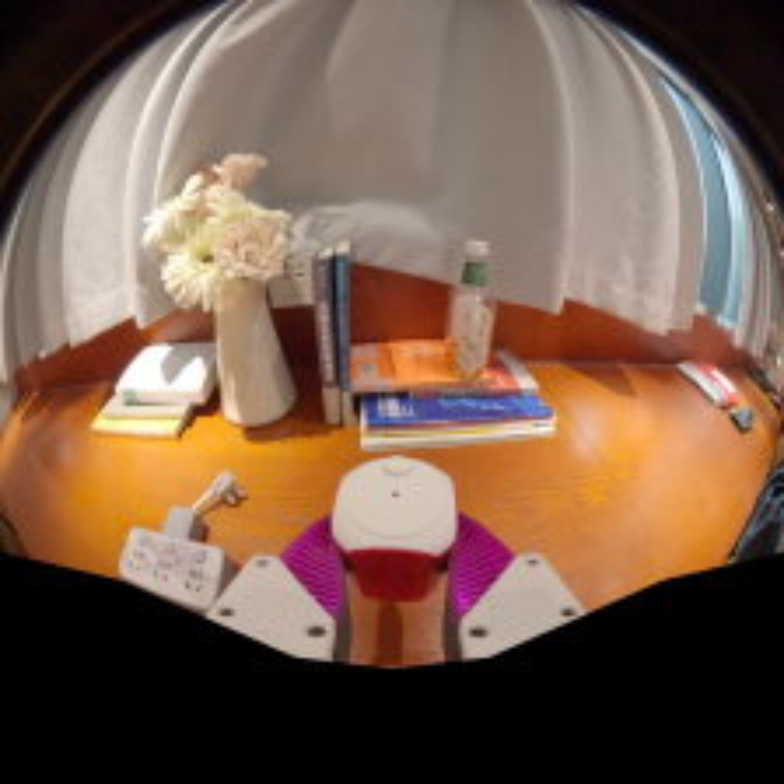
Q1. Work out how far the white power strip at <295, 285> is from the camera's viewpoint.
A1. 45.2 centimeters

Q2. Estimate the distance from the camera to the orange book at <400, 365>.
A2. 48.5 centimeters

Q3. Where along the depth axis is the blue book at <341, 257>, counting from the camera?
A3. 31.3 centimeters

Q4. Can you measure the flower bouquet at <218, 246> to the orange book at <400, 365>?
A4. 32.1 centimeters

